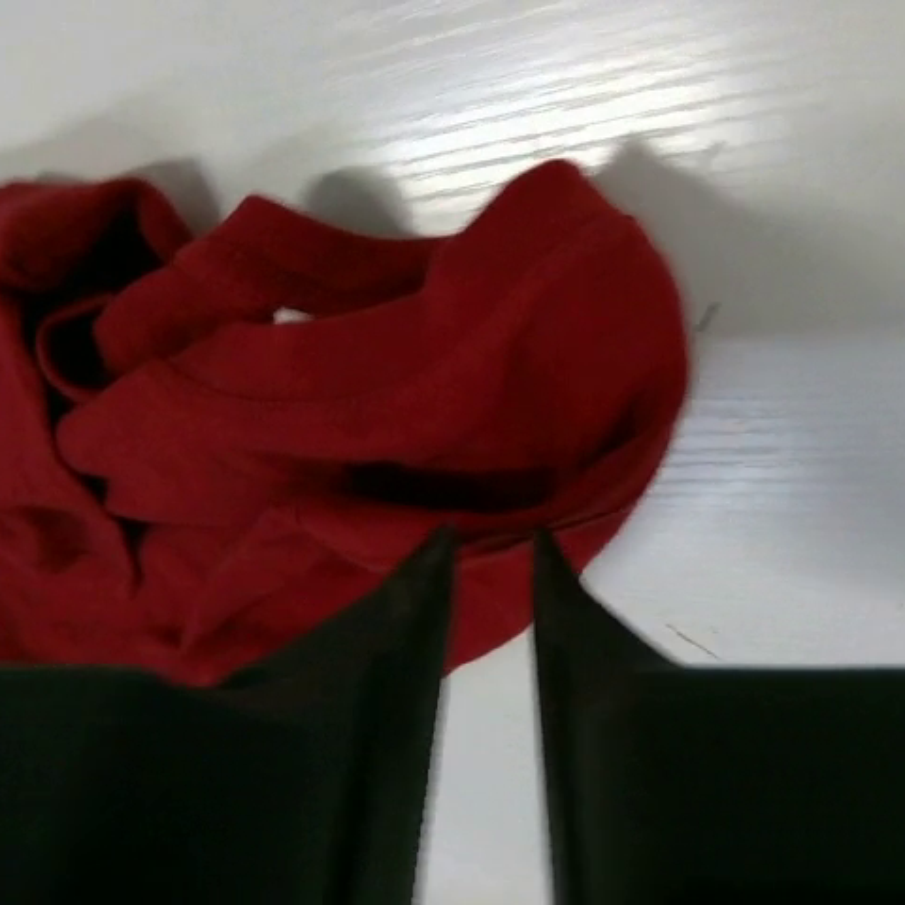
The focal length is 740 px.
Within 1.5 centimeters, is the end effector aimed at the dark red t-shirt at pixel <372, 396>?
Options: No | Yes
No

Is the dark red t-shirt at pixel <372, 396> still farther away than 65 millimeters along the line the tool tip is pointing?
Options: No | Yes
No

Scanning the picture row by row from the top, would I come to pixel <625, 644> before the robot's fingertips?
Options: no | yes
no

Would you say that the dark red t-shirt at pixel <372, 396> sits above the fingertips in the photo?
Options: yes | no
yes

